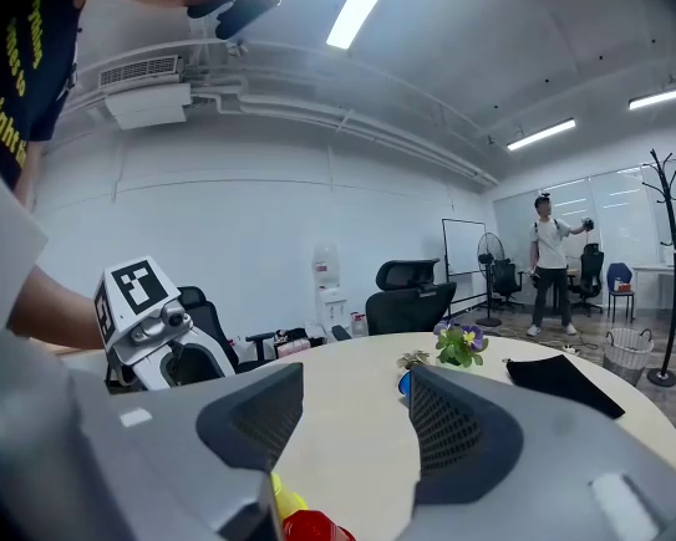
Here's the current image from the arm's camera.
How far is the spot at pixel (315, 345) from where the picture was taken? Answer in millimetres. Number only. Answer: 1556
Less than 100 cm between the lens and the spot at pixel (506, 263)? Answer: no
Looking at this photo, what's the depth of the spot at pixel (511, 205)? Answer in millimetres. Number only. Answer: 3052
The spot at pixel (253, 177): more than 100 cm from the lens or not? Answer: yes
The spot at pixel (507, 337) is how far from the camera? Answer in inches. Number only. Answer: 70.0
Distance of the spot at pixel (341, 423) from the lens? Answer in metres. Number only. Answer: 0.299
